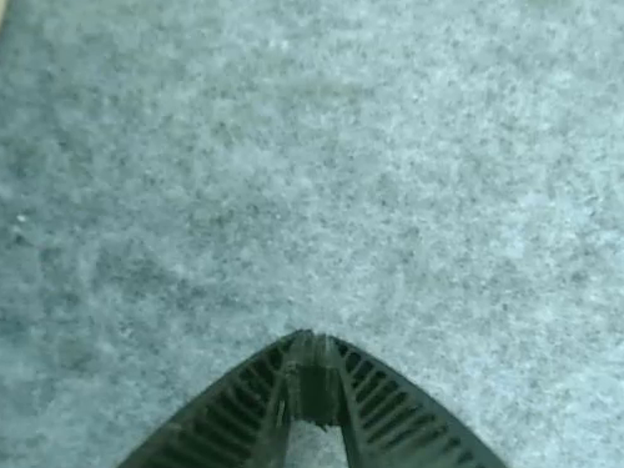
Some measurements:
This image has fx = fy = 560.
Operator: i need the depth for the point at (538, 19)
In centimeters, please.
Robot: 13.8
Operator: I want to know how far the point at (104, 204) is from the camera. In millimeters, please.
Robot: 130
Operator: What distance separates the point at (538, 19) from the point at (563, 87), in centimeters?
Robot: 1.8
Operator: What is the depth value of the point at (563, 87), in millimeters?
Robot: 137
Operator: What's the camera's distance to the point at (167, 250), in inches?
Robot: 5.1
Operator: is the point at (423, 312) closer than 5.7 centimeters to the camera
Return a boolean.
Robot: False
